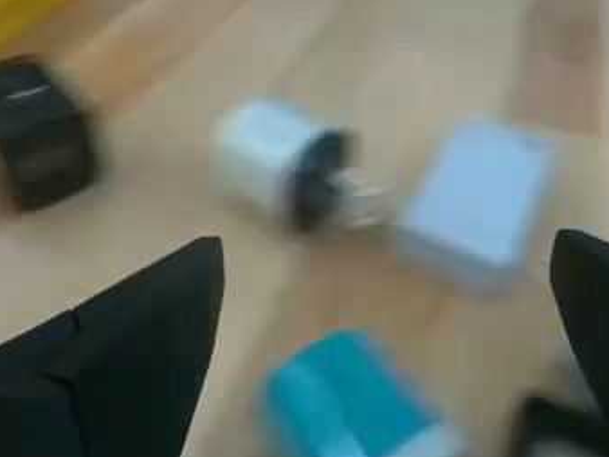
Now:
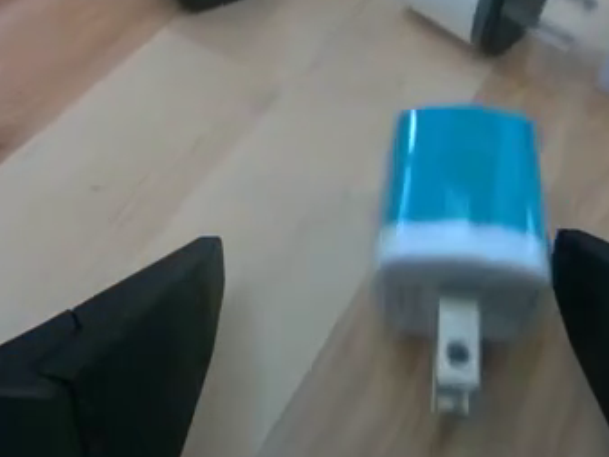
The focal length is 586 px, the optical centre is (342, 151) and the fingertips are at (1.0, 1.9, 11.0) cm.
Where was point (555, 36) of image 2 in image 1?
[358, 212]
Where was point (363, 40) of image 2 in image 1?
[186, 227]
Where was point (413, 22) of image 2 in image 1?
[231, 208]
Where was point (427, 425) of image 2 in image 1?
out of view
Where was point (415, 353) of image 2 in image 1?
out of view
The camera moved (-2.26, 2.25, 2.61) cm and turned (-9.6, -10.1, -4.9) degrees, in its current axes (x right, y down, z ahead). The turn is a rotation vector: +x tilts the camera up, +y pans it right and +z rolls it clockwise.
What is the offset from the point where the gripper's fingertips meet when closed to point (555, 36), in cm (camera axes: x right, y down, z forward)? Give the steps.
Match in image 1: (358, 212)
Lens distortion: small
Without the rotation = (358, 212) rotated by (9.6, 10.1, 4.9) degrees = (462, 119)
Disparity in x = 462 − 555 = -93 px
Pixels from centre = 462 − 342 = 120 px
Depth = (focal length × move right − pixels from centre × move ahead) / disparity = (586 × (-2.26) − 120 × 2.61) / (-93) = (-1324.36 − 313.2) / (-93) = -1637.56 / (-93) = 17.6 cm
Right of the camera = (x − centre x) × depth / focal length = (555 − 342) × 17.6 / 586 = 6.4 cm
Down from the camera = (y − centre y) × depth / focal length = (36 − 151) × 17.6 / 586 = -3.5 cm
Offset = (right, down, depth) − fingertips = (6.4, -3.5, 17.6) − (1.0, 1.9, 11.0) = (5.4, -5.4, 6.6) cm
Between the fingers? no
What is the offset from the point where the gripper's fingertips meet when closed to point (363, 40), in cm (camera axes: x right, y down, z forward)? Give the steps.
Match in image 1: (186, 227)
Lens distortion: small
Without the rotation = (186, 227) rotated by (9.6, 10.1, 4.9) degrees = (292, 119)
Disparity in y = 119 − 40 = 79 px
Pixels from centre = 119 − 151 = -32 px
Depth = (focal length × move down − pixels from centre × move ahead) / disparity = (586 × 2.25 − (-32) × 2.61) / 79 = (1318.5 − (-83.52)) / 79 = 1402.02 / 79 = 17.7 cm
Right of the camera = (x − centre x) × depth / focal length = (363 − 342) × 17.7 / 586 = 0.6 cm
Down from the camera = (y − centre y) × depth / focal length = (40 − 151) × 17.7 / 586 = -3.4 cm
Offset = (right, down, depth) − fingertips = (0.6, -3.4, 17.7) − (1.0, 1.9, 11.0) = (-0.4, -5.3, 6.7) cm
Between the fingers? no
